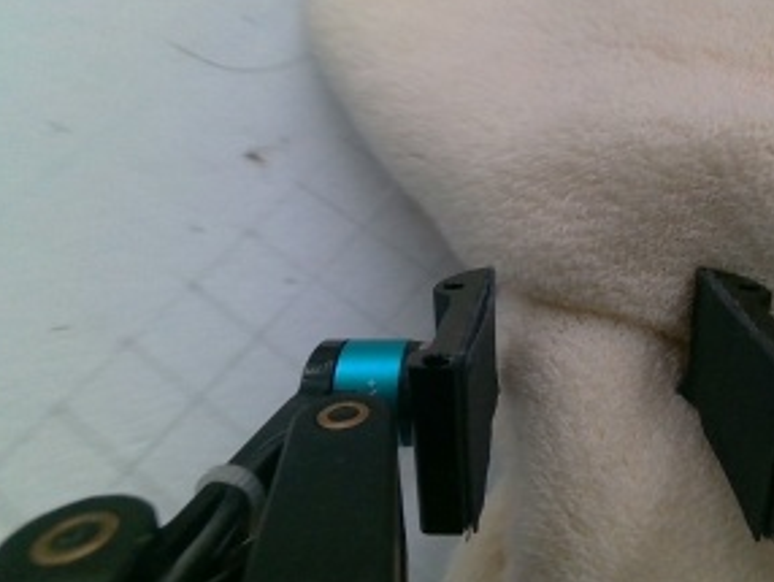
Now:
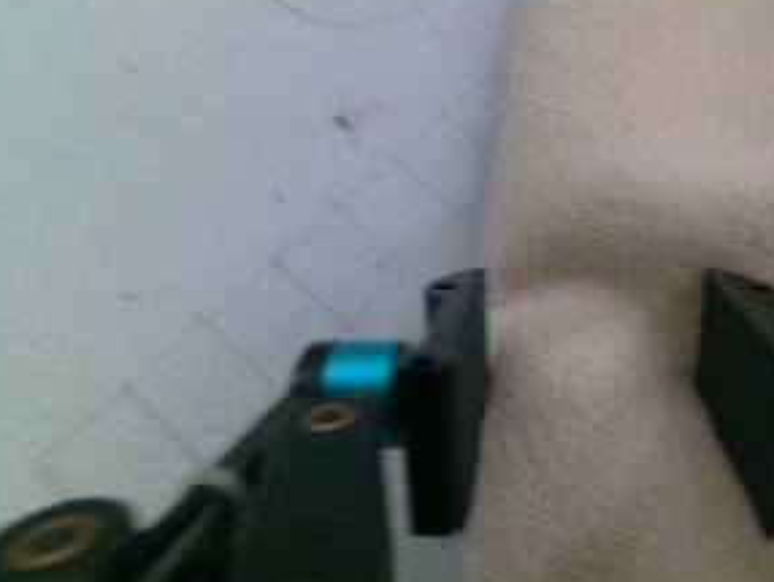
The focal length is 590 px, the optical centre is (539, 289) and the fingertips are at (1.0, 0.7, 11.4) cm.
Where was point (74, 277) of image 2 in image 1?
[6, 314]
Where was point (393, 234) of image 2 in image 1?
[301, 251]
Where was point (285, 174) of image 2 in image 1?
[201, 207]
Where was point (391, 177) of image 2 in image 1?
[298, 201]
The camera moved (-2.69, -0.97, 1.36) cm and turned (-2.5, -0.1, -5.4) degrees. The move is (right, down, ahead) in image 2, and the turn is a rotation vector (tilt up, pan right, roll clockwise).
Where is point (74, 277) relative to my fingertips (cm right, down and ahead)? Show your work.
Same point in image 1: (6, 314)
Lens distortion: small
Without the rotation = (6, 314) rotated by (2.5, 0.1, 5.4) degrees = (9, 238)
Shift in x = 9 - 74 = -65 px
Pixels from centre = 9 - 539 = -530 px
Depth = (focal length · move right - pixels from centre · move ahead) / shift = (590 · (-2.69) - (-530) · 1.36) / (-65) = (-1587.1 - (-720.8)) / (-65) = -866.3 / (-65) = 13.3 cm
Right of the camera = (x - centre x) · depth / focal length = (74 - 539) · 13.3 / 590 = -10.5 cm
Down from the camera = (y - centre y) · depth / focal length = (277 - 289) · 13.3 / 590 = -0.3 cm
From the fingertips = (right, down, depth) - fingertips = (-10.5, -0.3, 13.3) - (1.0, 0.7, 11.4) = (-11.5, -1.0, 1.9) cm
Is that point where the fingertips would close? no
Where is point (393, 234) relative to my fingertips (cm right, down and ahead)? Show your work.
Same point in image 1: (301, 251)
Lens distortion: small
Without the rotation = (301, 251) rotated by (2.5, 0.1, 5.4) degrees = (307, 203)
Shift in x = 307 - 393 = -86 px
Pixels from centre = 307 - 539 = -232 px
Depth = (focal length · move right - pixels from centre · move ahead) / shift = (590 · (-2.69) - (-232) · 1.36) / (-86) = (-1587.1 - (-315.52)) / (-86) = -1271.58 / (-86) = 14.8 cm
Right of the camera = (x - centre x) · depth / focal length = (393 - 539) · 14.8 / 590 = -3.7 cm
Down from the camera = (y - centre y) · depth / focal length = (234 - 289) · 14.8 / 590 = -1.4 cm
From the fingertips = (right, down, depth) - fingertips = (-3.7, -1.4, 14.8) - (1.0, 0.7, 11.4) = (-4.7, -2.1, 3.4) cm
Is that point where the fingertips would close? no
